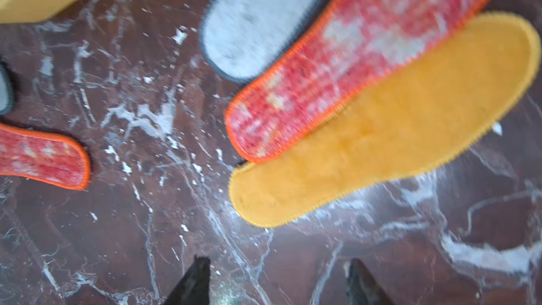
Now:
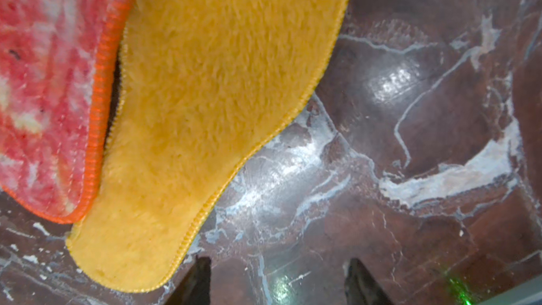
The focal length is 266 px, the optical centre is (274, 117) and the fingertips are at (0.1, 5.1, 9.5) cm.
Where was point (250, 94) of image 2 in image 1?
[405, 151]
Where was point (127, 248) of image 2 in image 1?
[271, 193]
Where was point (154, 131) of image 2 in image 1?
[341, 141]
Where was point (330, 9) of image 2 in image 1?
[471, 133]
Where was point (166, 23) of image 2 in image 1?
[385, 97]
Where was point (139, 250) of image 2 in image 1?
[278, 198]
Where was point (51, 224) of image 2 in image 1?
[232, 156]
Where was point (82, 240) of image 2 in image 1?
[247, 175]
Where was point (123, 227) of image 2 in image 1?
[280, 181]
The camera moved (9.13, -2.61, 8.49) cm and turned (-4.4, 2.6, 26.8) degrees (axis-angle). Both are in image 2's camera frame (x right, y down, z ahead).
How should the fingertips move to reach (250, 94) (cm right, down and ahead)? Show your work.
In image 1: (405, 151)
Lens distortion: small
Without the rotation = (405, 151) rotated by (4.4, -2.6, -26.8) degrees = (388, 72)
Shift in x = 388 − 250 = 138 px
Pixels from centre = 388 − 274 = 114 px
Depth = (focal length × move right − pixels from centre × move ahead) / shift = (266 × 9.13 − 114 × 8.49) / 138 = (2428.58 − 967.86) / 138 = 1460.72 / 138 = 10.6 cm
Right of the camera = (x − centre x) × depth / focal length = (250 − 274) × 10.6 / 266 = -1.0 cm
Down from the camera = (y − centre y) × depth / focal length = (94 − 117) × 10.6 / 266 = -0.9 cm
Offset = (right, down, depth) − fingertips = (-1.0, -0.9, 10.6) − (0.1, 5.1, 9.5) = (-1.1, -6.0, 1.1) cm
Is that point where the fingertips would close? no
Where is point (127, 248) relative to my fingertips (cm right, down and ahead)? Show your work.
In image 1: (271, 193)
Lens distortion: small
Without the rotation = (271, 193) rotated by (4.4, -2.6, -26.8) degrees = (289, 168)
Shift in x = 289 − 127 = 162 px
Pixels from centre = 289 − 274 = 15 px
Depth = (focal length × move right − pixels from centre × move ahead) / shift = (266 × 9.13 − 15 × 8.49) / 162 = (2428.58 − 127.35) / 162 = 2301.23 / 162 = 14.2 cm
Right of the camera ≈ -7.9 cm
Down from the camera ≈ 6.5 cm
Offset = (right, down, depth) − fingertips = (-7.9, 6.5, 14.2) − (0.1, 5.1, 9.5) = (-8.0, 1.4, 4.7) cm
Is that point where the fingertips would close? no
